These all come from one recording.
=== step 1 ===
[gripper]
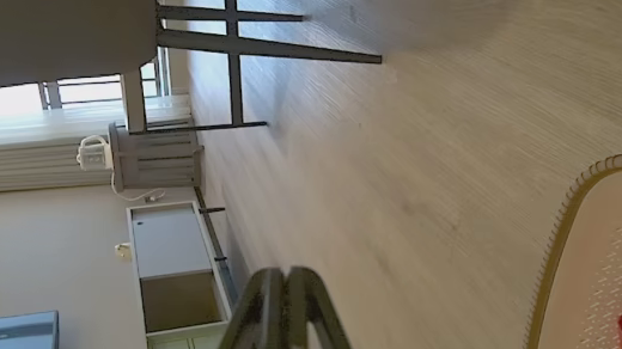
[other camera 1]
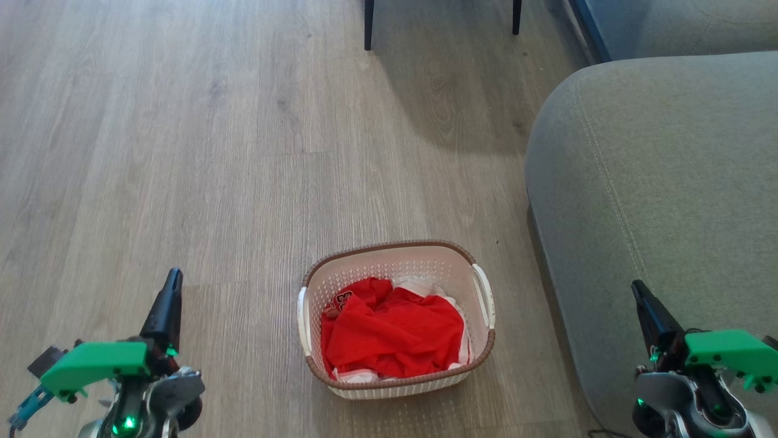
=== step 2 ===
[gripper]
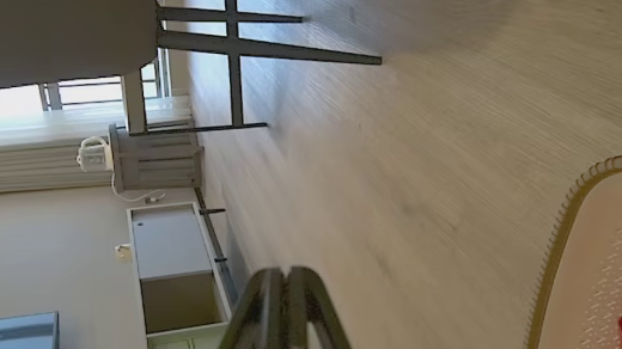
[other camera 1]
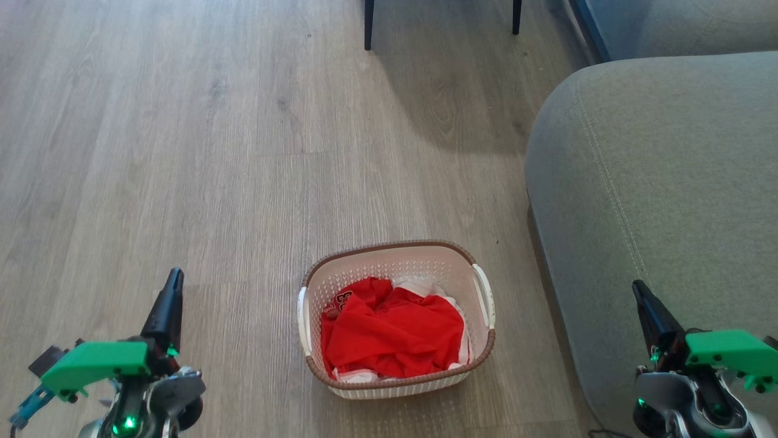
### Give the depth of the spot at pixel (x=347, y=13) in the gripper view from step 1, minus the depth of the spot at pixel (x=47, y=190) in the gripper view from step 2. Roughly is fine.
-2.3 metres.

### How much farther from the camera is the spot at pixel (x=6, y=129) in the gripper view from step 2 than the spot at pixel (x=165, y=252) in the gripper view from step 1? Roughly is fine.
0.8 metres.

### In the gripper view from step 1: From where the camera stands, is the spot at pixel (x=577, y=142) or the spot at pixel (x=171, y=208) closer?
The spot at pixel (x=577, y=142).

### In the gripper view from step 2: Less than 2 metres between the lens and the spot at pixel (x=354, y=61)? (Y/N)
Y.

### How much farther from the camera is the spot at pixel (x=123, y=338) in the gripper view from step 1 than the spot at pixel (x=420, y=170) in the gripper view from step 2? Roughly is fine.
1.6 metres.

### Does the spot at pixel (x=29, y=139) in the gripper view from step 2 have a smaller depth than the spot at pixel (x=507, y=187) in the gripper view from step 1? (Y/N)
N.

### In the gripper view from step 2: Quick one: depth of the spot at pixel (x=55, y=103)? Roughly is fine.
3.5 metres.

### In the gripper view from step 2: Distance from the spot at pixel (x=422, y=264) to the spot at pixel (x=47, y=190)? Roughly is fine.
3.1 metres.

